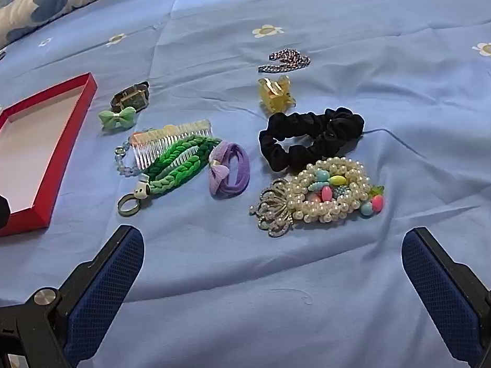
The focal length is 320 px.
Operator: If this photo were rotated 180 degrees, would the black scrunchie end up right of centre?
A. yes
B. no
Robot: B.
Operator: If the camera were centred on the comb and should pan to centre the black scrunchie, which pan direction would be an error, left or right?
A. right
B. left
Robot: B.
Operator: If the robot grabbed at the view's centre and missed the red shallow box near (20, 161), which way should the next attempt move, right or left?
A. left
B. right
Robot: A.
